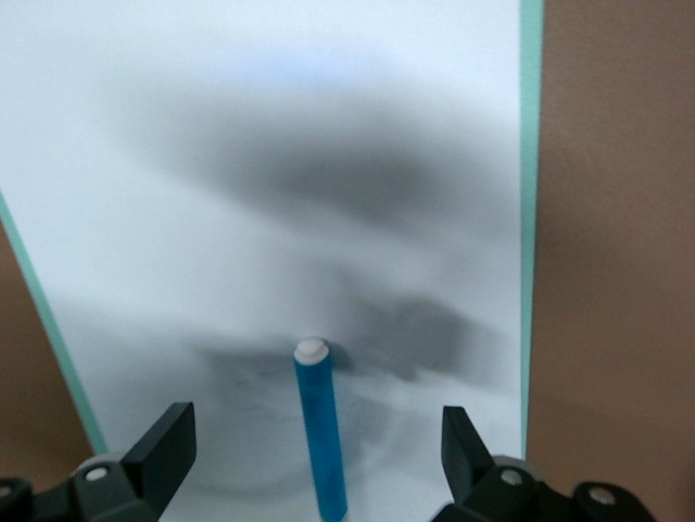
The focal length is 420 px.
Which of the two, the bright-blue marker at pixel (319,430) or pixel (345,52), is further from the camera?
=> I'd go with the bright-blue marker at pixel (319,430).
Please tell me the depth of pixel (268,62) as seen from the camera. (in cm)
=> 15.3 cm or so.
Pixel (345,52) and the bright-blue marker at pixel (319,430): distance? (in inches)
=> Looks like 6.2 in.
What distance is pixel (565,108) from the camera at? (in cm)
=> Pixel (565,108) sits about 15.4 cm away.
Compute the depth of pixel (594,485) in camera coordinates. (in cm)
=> Somewhere near 9.9 cm.
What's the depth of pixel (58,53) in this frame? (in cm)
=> 15.6 cm or so.
